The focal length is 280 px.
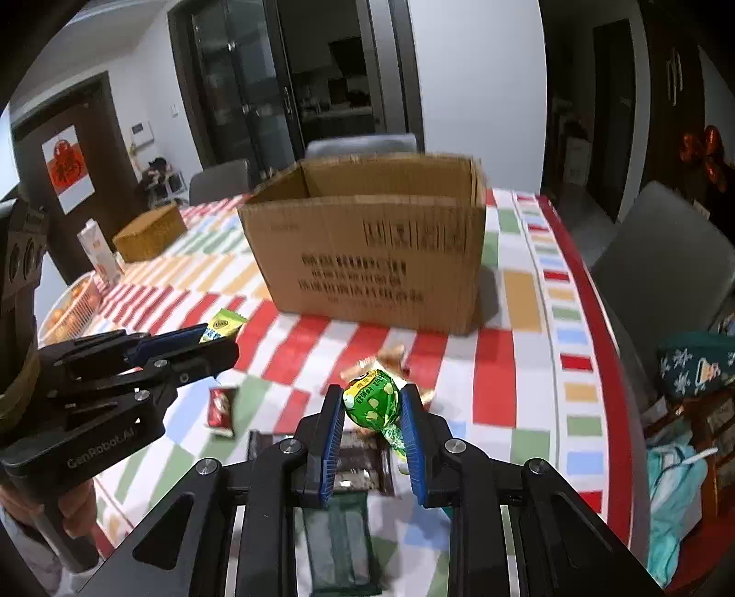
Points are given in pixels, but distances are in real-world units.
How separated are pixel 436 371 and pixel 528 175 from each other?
1.331 meters

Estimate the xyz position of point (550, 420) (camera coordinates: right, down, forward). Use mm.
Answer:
(162, 94, 207)

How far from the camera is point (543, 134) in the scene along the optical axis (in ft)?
3.054

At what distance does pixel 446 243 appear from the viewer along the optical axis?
211 mm

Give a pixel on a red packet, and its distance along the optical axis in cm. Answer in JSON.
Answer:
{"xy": [221, 411], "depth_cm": 24.1}

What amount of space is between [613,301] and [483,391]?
0.642 meters

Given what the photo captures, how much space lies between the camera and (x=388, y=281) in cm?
25.9

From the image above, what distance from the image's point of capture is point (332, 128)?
294.3 centimetres

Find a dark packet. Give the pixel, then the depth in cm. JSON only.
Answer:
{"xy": [359, 459], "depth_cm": 20.0}

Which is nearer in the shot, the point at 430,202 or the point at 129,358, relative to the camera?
the point at 129,358

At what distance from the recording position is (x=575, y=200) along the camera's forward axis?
7.107 feet

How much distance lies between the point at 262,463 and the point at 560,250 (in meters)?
0.483

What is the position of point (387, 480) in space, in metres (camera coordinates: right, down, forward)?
(0.012, 0.124, 0.190)

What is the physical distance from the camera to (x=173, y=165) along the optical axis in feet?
5.338

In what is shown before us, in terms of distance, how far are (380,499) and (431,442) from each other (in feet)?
0.492

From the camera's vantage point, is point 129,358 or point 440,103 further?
point 440,103

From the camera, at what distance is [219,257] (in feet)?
1.652

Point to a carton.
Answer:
(99, 255)

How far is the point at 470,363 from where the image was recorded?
0.267m

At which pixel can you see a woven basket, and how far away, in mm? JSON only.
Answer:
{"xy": [149, 232], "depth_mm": 557}

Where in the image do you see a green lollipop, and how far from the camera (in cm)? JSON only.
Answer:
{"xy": [373, 400], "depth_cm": 10.9}

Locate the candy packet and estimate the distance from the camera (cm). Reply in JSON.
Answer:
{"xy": [223, 324], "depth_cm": 14.8}

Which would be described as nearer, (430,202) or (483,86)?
(430,202)
